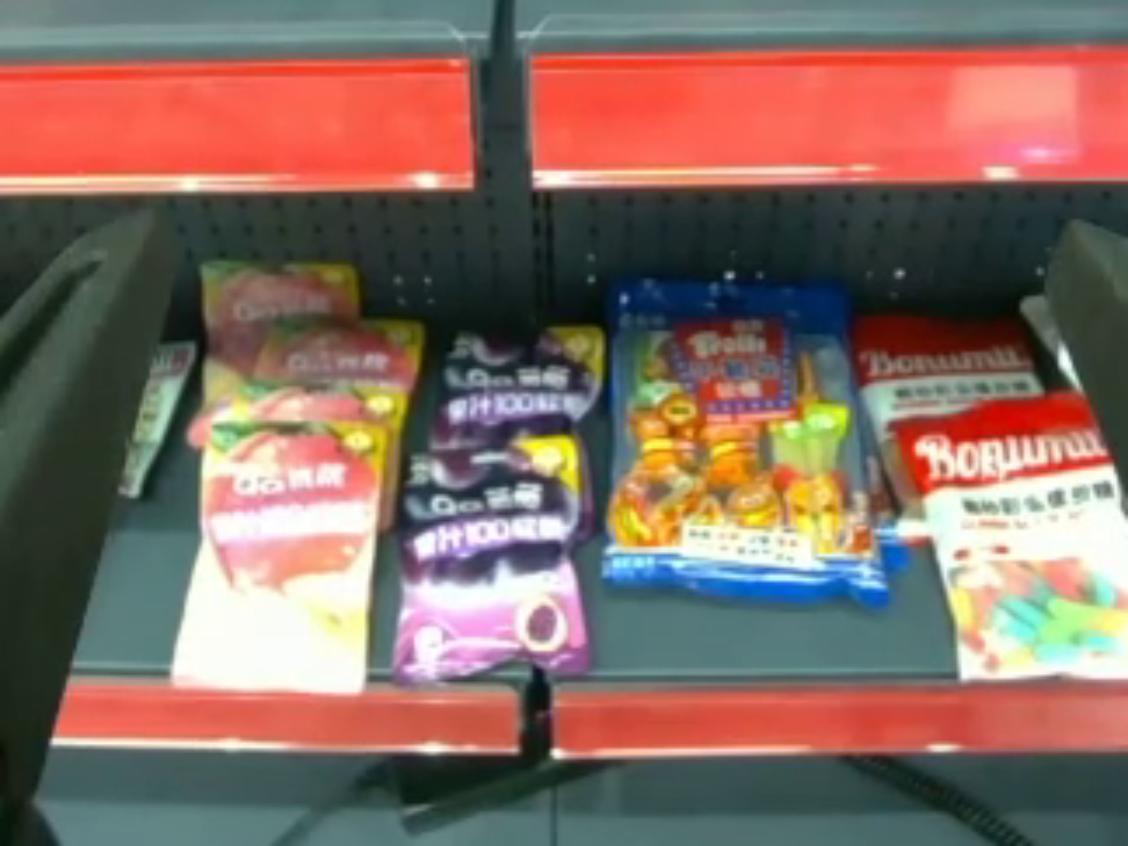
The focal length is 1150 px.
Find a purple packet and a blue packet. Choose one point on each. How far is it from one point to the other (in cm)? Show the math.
Purple packet: at (489, 499), depth ≈ 69.2 cm
Blue packet: at (746, 520), depth ≈ 65.8 cm
Gap across the image ≈ 14.9 cm
Depth gap = 69.2 − 65.8 = 3.4 cm
Distance = √(gap across the image² + depth gap²) = √(14.9² + 3.4²) = 15.3 cm
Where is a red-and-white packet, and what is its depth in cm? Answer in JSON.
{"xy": [938, 363], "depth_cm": 75.5}
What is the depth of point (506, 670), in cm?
61.9
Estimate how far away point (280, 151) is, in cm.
35.0
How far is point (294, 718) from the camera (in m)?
0.629
